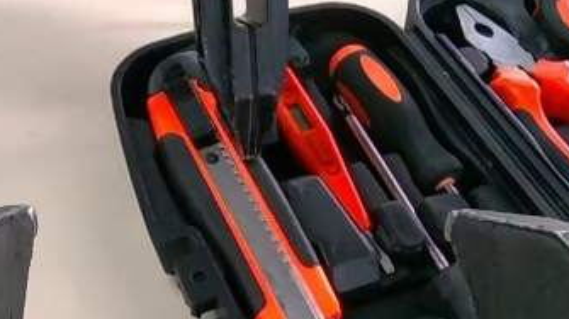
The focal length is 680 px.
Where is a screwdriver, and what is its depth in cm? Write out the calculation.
Location: (374, 94)
Opposite edges: (368, 129), (411, 97)
Span in the image = sqrt((411 - 368)^2 + (129 - 97)^2) = 54 px
True span ≈ 2.3 cm
Depth = focal length * true span / span in the image = 680 * 2.3 / 54 = 29.0 cm
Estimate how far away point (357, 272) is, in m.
0.244
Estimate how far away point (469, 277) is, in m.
0.100
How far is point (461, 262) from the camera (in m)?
0.102
